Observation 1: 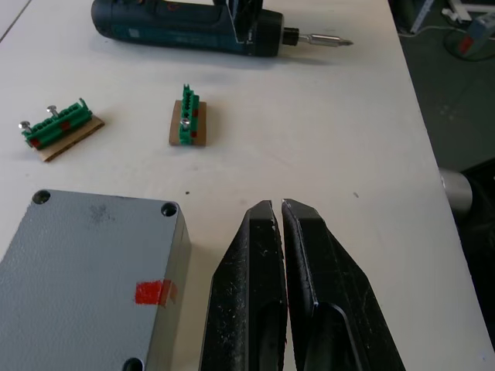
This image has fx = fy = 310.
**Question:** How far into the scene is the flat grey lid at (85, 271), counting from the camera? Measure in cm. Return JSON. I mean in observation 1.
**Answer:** {"estimate_cm": 12.9}

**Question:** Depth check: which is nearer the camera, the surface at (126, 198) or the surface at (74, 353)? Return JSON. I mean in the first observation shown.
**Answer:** {"estimate": "surface at (74, 353)"}

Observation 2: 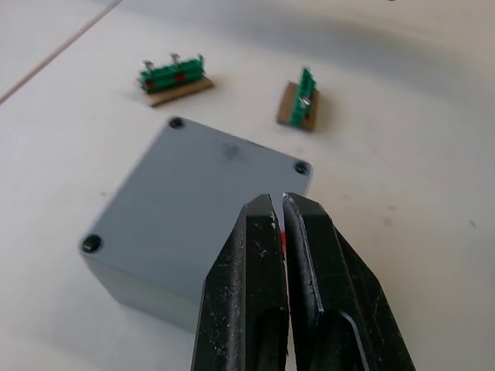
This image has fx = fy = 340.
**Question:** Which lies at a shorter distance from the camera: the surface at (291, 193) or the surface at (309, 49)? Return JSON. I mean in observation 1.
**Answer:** {"estimate": "surface at (291, 193)"}

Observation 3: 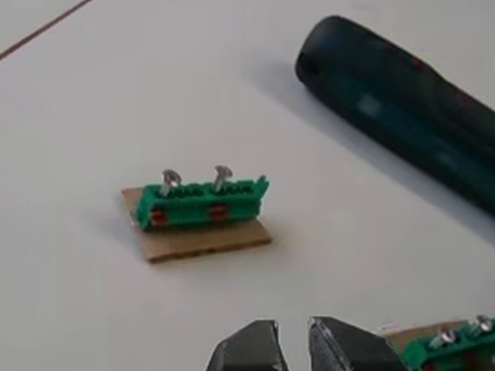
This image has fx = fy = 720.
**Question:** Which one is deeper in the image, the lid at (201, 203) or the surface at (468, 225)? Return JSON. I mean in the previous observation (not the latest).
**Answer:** {"estimate": "surface at (468, 225)"}

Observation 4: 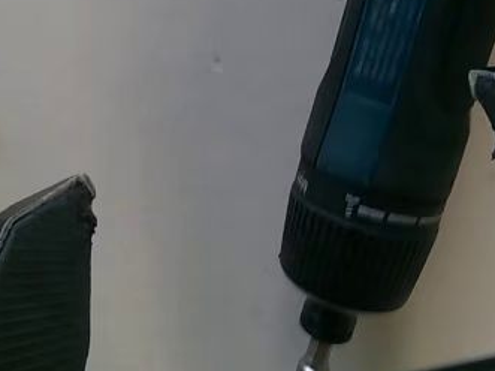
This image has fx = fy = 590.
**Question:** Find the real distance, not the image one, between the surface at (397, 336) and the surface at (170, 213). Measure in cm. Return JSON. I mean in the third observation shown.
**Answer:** {"estimate_cm": 9.1}

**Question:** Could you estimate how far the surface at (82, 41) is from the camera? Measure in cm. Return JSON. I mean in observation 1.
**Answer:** {"estimate_cm": 28.7}

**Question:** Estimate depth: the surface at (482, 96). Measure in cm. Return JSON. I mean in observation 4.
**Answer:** {"estimate_cm": 10.2}

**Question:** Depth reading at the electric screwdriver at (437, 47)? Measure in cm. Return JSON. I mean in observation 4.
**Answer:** {"estimate_cm": 12.5}

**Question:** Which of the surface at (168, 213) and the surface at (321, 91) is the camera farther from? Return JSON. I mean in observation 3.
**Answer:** {"estimate": "surface at (321, 91)"}

